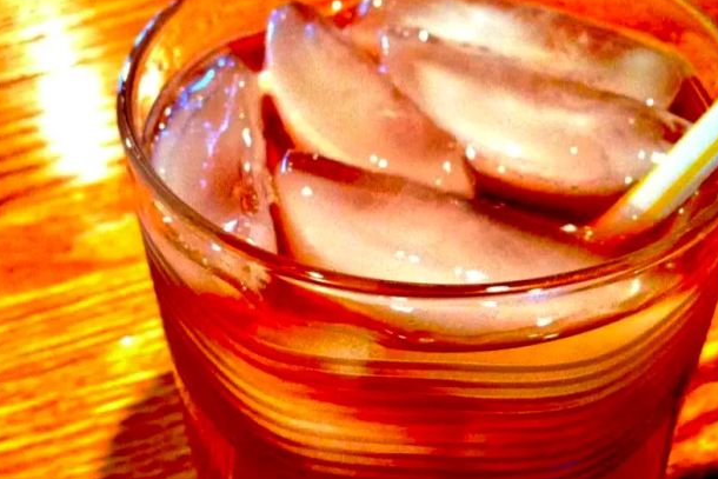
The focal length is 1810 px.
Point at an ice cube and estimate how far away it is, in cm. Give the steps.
Location: (438, 255)
Edges: (279, 220), (664, 294)
Apparent span = sqrt((664 - 279)^2 + (294 - 220)^2) = 392 px
Actual span: about 5.2 cm
Distance = focal length * actual span / apparent span = 1810 * 5.2 / 392 = 24.0 cm
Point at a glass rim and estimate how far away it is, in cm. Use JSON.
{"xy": [390, 286], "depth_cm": 21.8}
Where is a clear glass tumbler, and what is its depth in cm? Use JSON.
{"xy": [419, 387], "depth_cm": 22.9}
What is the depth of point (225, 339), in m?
0.239
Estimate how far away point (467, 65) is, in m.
0.280
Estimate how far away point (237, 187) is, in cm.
25.8
